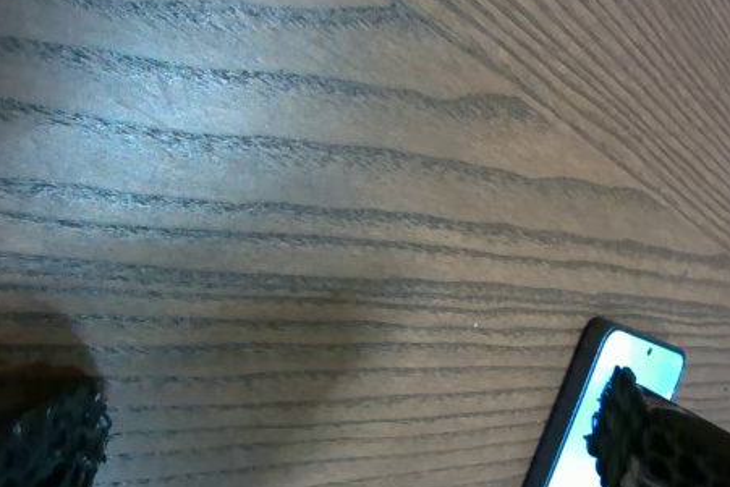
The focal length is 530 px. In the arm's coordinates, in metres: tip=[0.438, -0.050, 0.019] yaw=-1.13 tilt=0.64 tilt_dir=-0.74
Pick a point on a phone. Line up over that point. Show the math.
Phone: at (562, 482)
Going straight down, the gripper lands at: (280, 345)
Gap right in the image ≈ 0.108 m
Gap up in the image ≈ -0.081 m
Image right, in the arm's axes = (cos(yaw), sin(yaw)) = (cos(-1.13), sin(-1.13)) = (0.427, -0.904)
Image up, in the arm's axes = (-sin(yaw), cos(yaw)) = (0.904, 0.427)
Move = gap right * image right + gap up * image up = 0.108 * (0.427, -0.904) + (-0.081) * (0.904, 0.427) = (-0.027, -0.132) m
Target = tip + move = (0.438, -0.050) + (-0.027, -0.132) = (0.411, -0.182) m
Distance to move = sqrt((-0.027)^2 + (-0.132)^2) = 0.135 m
Lined up before the move (within 0.02 m)? 0.135 >= 0.02, so no
